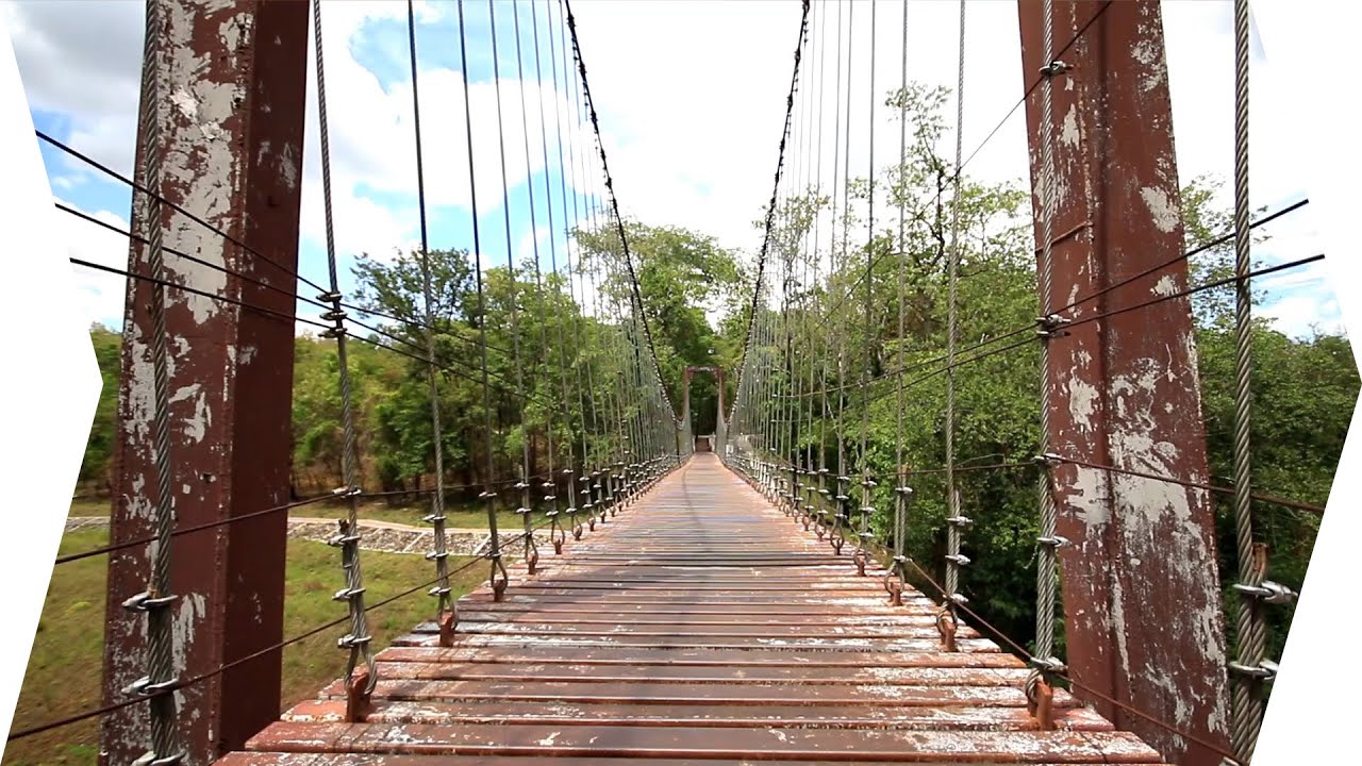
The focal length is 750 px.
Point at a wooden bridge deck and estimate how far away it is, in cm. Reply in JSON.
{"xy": [696, 659], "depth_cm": 171.0}
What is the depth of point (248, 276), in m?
1.475
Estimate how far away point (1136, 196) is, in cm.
153.7
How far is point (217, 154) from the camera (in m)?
1.475
